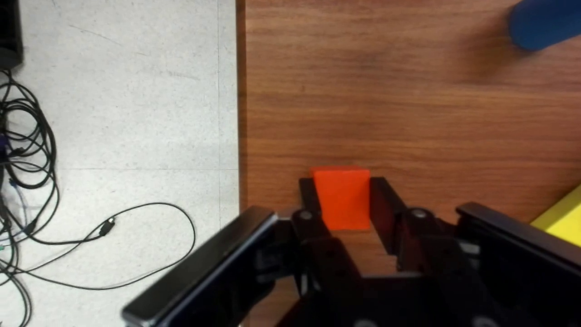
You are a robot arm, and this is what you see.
sensor-to-spot at pixel 121,169 distance: 94.6cm
the orange block @ 343,200 z-depth: 16.9cm
distance camera to the floor @ 136,113: 93.5cm
the spot at pixel 453,73 vs the spot at pixel 49,259 farther: The spot at pixel 49,259
